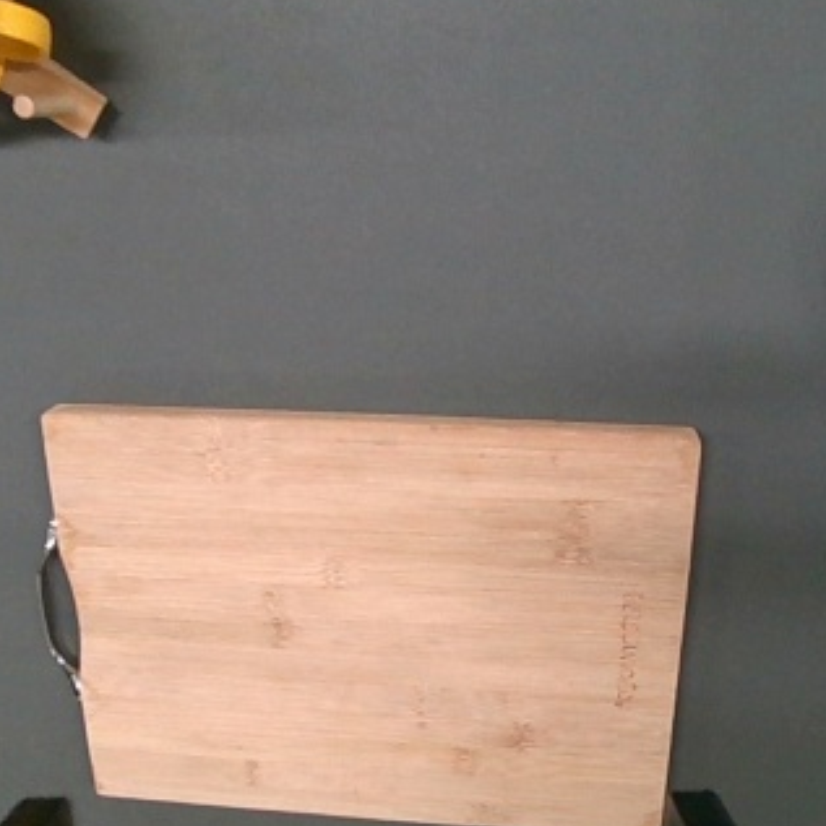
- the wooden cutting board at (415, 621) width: 32.4cm
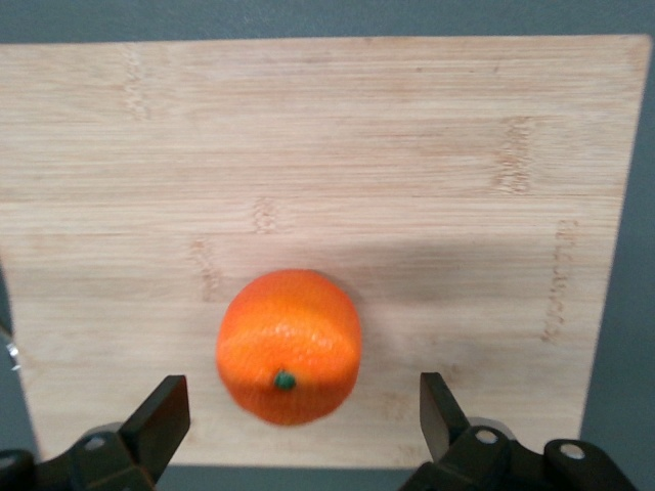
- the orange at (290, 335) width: 6.2cm
